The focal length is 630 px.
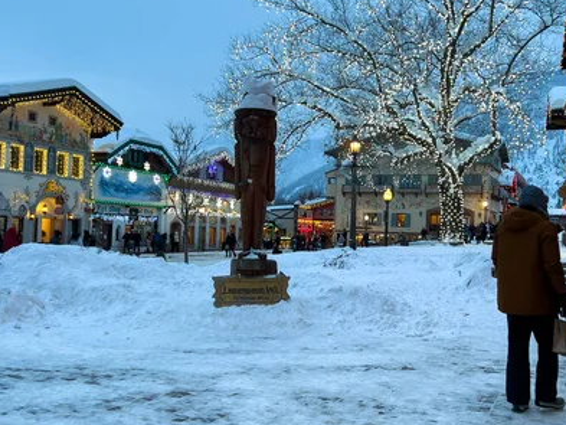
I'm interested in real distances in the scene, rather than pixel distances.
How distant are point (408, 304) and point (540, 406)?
641 centimetres

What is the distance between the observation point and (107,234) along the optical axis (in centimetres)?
4182

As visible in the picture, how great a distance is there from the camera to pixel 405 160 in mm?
28224

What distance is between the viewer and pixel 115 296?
1193 cm

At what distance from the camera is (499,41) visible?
87.3 ft

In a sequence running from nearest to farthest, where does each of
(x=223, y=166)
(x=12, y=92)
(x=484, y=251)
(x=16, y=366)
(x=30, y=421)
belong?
(x=30, y=421)
(x=16, y=366)
(x=484, y=251)
(x=12, y=92)
(x=223, y=166)

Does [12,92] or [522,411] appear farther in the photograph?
[12,92]

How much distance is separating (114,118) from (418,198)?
28.0m

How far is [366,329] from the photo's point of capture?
403 inches

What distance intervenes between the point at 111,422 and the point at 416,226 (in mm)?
51714

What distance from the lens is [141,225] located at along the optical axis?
146ft

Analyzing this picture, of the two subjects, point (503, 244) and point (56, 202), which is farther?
point (56, 202)

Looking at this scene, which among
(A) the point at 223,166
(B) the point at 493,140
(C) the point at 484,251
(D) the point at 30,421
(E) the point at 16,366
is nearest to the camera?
(D) the point at 30,421

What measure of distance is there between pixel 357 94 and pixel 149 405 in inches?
919

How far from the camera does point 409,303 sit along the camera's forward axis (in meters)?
12.9

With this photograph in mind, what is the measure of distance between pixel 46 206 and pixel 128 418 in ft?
112

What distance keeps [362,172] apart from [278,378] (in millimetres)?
34386

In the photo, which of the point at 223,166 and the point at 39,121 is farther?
the point at 223,166

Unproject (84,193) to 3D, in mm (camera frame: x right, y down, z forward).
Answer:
(-12379, -1162, 39401)

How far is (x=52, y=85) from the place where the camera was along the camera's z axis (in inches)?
1394

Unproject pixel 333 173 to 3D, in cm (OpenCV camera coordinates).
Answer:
(458, -352, 5700)

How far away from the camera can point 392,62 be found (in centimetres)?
2700

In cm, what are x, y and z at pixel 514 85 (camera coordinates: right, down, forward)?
(980, -535, 2649)
